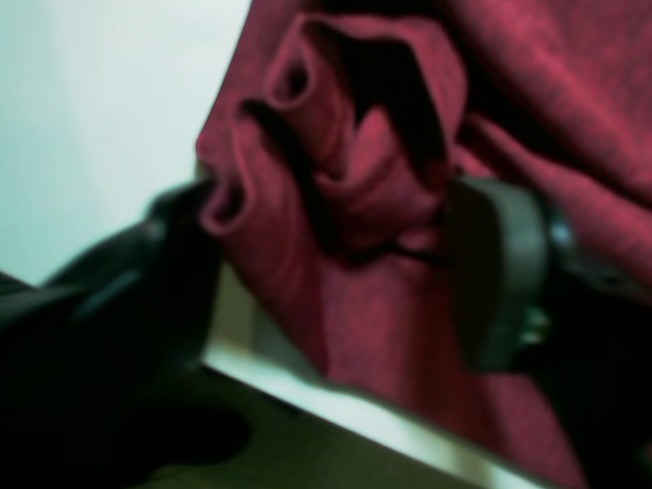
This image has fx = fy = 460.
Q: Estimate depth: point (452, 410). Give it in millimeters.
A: 112 mm
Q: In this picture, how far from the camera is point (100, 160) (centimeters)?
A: 14.6 cm
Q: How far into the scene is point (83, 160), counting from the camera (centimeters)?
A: 14.7 cm
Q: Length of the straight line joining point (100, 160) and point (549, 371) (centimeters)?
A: 13.7 cm
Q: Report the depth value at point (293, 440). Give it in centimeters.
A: 89.5 cm
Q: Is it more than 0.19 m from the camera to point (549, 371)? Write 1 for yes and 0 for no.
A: 0
